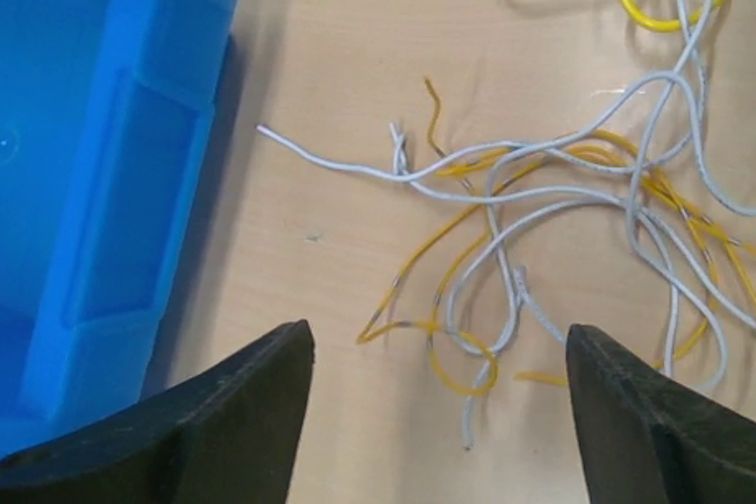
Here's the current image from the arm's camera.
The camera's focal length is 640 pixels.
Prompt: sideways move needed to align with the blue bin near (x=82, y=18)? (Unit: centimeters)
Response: Lining my fingers up with the blue bin near (x=82, y=18) takes a sideways move of 14.1 cm left.

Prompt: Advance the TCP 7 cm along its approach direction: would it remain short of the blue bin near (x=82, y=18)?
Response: Yes.

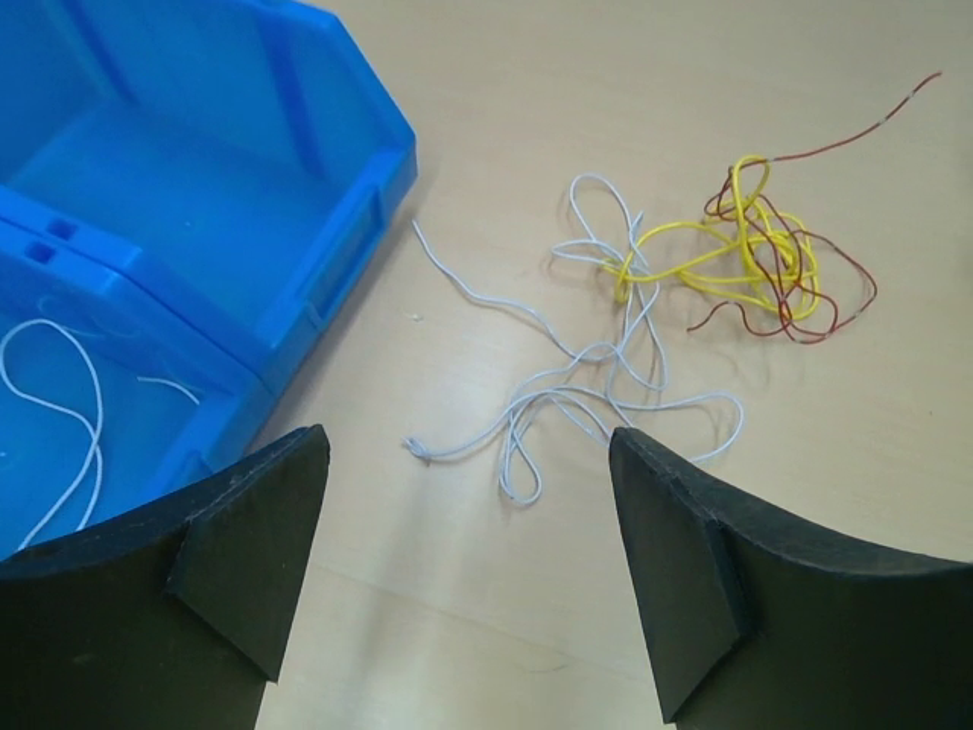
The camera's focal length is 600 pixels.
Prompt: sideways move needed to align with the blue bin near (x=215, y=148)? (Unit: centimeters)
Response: Lining my fingers up with the blue bin near (x=215, y=148) takes a sideways move of 16.5 cm left.

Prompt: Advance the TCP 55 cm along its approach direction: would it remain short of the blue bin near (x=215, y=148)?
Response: No.

